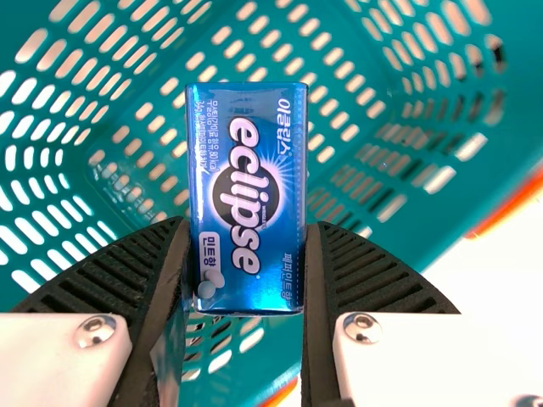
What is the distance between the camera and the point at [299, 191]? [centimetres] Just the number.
10.8

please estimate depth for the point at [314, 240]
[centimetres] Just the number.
10.9

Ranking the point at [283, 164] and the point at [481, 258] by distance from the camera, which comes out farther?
point at [481, 258]

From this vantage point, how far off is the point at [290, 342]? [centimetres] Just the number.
19.8

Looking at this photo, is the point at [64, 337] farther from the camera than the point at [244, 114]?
nope

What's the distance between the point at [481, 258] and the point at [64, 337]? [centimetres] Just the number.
27.5

